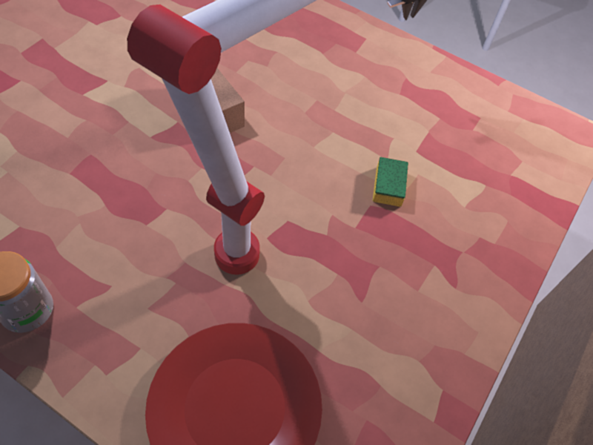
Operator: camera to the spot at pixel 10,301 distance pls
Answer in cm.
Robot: 83.4
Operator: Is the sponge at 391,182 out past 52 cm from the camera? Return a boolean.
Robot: true
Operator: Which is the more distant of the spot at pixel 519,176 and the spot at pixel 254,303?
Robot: spot at pixel 519,176
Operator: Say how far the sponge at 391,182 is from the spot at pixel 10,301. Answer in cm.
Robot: 67.2
